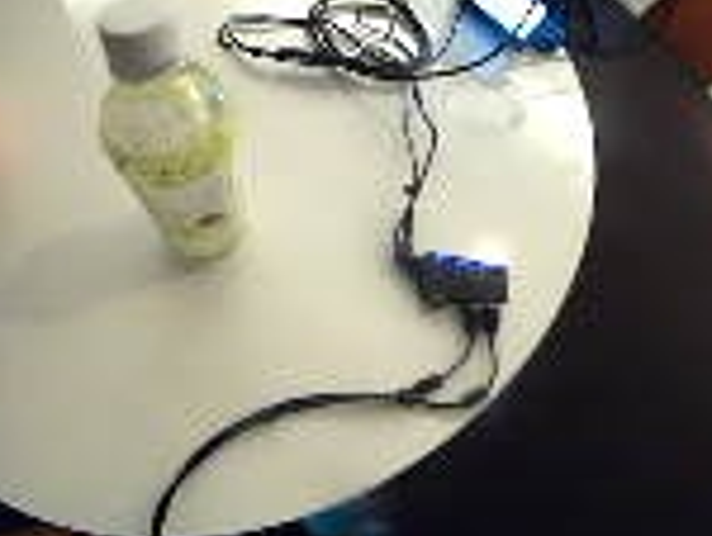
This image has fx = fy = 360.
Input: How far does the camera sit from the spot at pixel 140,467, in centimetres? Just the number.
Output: 23
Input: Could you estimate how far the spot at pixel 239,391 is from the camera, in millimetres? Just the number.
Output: 264
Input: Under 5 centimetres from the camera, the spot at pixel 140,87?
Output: No
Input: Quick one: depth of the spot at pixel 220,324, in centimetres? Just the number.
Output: 28
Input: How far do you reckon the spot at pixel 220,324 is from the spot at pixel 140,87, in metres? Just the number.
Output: 0.20
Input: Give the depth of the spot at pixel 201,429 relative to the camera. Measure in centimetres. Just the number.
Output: 25
